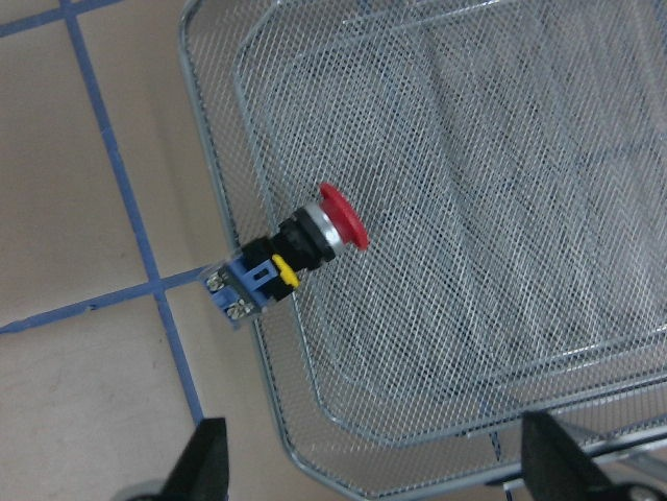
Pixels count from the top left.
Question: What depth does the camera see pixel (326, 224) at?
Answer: approximately 9.1 in

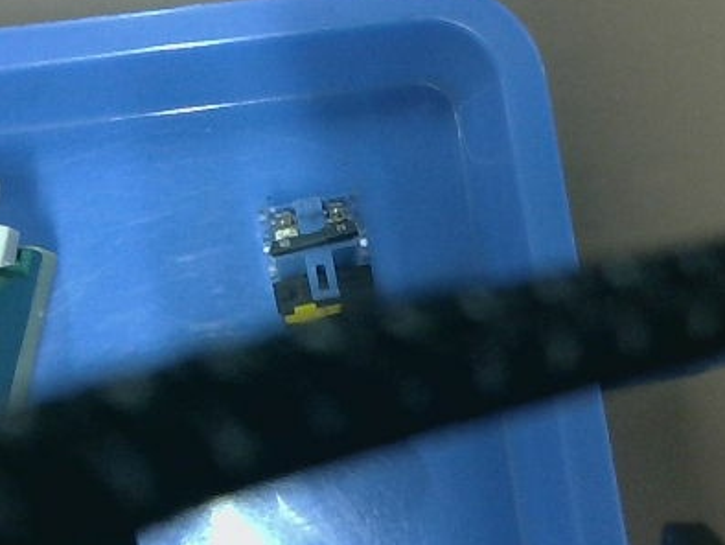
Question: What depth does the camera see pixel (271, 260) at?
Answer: approximately 9.8 in

